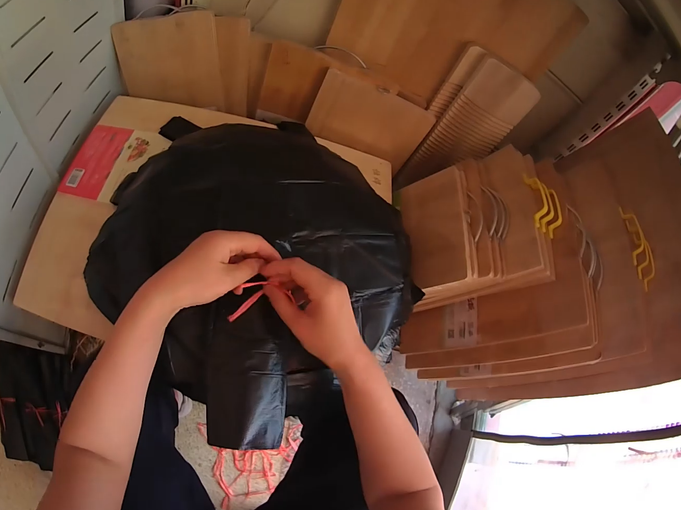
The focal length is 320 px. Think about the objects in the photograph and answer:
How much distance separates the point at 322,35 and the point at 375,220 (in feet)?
1.433

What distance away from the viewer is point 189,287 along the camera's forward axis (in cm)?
26.5

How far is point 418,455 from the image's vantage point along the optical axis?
0.300 meters

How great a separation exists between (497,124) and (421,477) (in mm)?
712

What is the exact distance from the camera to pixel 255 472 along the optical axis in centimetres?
69.1

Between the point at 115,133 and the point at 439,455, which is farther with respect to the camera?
the point at 439,455

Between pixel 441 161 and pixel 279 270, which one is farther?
pixel 441 161

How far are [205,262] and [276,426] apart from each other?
192mm

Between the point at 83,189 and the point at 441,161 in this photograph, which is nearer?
the point at 83,189

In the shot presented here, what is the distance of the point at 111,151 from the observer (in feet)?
1.610

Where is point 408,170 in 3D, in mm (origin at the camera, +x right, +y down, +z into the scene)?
(187, -228, 830)

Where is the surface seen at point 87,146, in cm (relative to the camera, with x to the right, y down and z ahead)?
(-50.4, -23.1, 47.1)

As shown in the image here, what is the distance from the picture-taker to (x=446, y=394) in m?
0.964

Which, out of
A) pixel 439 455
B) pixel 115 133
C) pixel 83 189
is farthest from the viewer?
pixel 439 455

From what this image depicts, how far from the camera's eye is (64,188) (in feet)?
1.393

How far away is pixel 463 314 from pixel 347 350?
0.455 metres

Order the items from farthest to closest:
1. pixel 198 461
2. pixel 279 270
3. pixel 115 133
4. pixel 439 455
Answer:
pixel 439 455 → pixel 198 461 → pixel 115 133 → pixel 279 270

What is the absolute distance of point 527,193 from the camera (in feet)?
1.884

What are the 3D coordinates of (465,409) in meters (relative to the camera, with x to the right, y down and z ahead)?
(0.455, 0.530, 0.966)

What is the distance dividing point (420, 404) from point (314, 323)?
80.2 centimetres

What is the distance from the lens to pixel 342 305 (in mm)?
314

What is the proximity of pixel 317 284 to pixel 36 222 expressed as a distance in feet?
1.873

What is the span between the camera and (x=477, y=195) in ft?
1.984
